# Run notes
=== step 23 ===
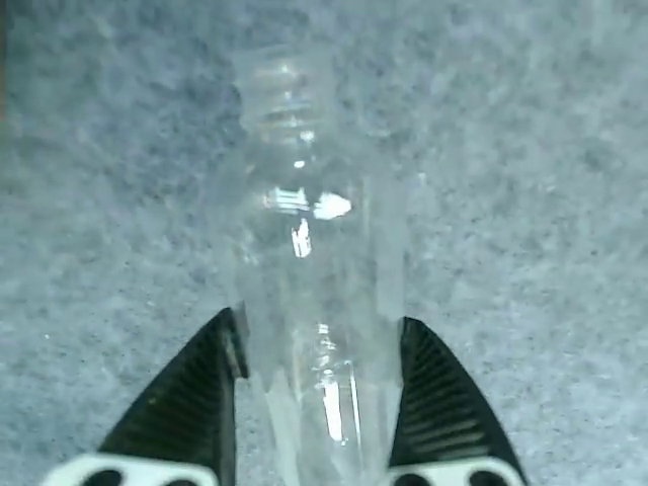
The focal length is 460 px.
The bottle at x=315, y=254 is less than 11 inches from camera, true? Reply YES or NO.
YES.
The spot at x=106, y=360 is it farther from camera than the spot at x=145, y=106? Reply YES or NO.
YES.
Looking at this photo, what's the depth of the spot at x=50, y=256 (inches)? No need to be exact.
6 inches.
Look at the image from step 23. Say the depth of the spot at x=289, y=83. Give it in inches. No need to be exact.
4 inches.
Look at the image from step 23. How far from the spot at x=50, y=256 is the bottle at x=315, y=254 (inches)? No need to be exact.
3 inches.
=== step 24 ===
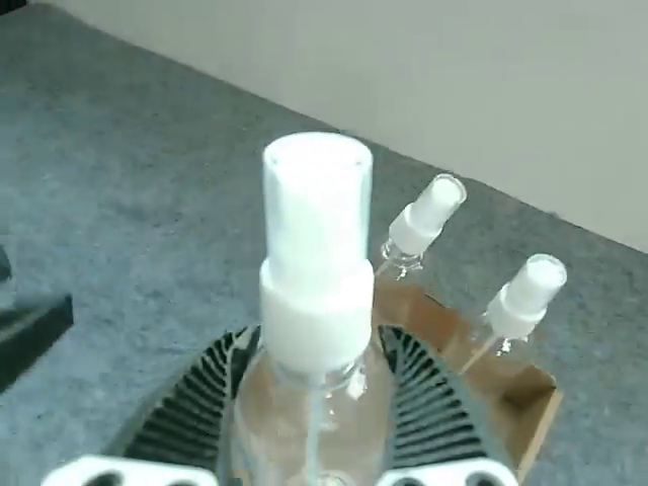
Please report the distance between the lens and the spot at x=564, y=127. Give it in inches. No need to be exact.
15 inches.
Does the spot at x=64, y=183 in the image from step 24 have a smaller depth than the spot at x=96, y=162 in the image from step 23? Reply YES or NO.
NO.
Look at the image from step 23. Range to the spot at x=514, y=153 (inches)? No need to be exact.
5 inches.
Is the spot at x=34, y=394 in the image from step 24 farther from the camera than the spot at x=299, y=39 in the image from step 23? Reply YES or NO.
YES.
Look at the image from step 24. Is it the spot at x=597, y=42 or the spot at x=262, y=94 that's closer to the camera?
The spot at x=597, y=42.
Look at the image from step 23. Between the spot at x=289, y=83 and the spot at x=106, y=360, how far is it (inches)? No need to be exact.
5 inches.
